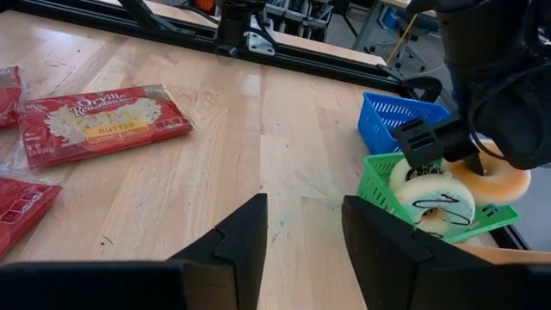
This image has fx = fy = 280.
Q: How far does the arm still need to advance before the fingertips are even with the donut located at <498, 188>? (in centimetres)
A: 14.8
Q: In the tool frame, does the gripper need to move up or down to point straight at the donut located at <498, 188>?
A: down
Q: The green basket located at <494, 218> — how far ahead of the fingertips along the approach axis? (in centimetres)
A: 16.4
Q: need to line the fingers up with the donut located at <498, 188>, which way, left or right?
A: right
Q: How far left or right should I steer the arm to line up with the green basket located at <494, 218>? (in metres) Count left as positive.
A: -0.227
